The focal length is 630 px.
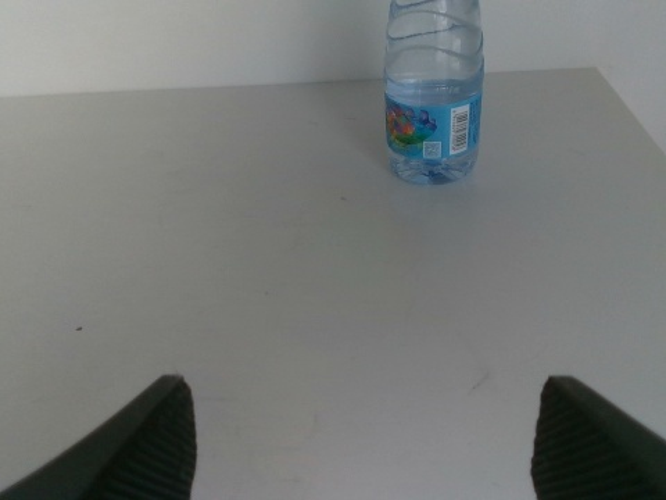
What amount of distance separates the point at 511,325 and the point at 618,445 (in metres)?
0.257

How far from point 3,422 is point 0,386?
26 millimetres

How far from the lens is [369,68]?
0.614 m

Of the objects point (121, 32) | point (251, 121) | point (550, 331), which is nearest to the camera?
point (550, 331)

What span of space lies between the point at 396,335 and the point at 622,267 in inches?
5.68

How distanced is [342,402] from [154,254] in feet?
0.568

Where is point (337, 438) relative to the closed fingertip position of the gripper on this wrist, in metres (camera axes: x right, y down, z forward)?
(-0.004, 0.055, 0.170)

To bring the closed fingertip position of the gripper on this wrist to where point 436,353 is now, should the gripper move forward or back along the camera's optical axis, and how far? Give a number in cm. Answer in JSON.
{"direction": "forward", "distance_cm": 20.8}

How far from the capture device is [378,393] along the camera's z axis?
308 millimetres

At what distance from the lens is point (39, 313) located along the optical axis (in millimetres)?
368

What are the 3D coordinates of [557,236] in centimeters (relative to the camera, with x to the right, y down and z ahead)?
(14.2, -0.8, 39.8)

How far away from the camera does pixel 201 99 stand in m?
0.600

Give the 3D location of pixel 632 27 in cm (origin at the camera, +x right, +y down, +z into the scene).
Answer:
(27.0, -20.1, 57.0)

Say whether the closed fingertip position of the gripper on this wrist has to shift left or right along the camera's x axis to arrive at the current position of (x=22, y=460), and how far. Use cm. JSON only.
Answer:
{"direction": "left", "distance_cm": 14.8}

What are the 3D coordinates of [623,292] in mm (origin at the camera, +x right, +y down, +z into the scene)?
(163, 24, 354)

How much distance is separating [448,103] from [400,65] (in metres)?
0.041

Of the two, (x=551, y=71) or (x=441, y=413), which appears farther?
(x=551, y=71)

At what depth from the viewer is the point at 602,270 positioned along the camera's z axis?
370mm

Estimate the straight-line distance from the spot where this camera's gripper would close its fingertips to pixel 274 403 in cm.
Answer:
19.6

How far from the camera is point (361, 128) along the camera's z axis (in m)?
0.537

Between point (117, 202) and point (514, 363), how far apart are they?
0.302 metres

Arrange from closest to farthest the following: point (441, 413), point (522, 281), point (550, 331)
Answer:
1. point (441, 413)
2. point (550, 331)
3. point (522, 281)

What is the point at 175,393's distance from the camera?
0.340 feet

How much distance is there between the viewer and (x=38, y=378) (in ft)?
1.074

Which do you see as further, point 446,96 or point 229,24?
point 229,24

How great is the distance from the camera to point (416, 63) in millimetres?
415
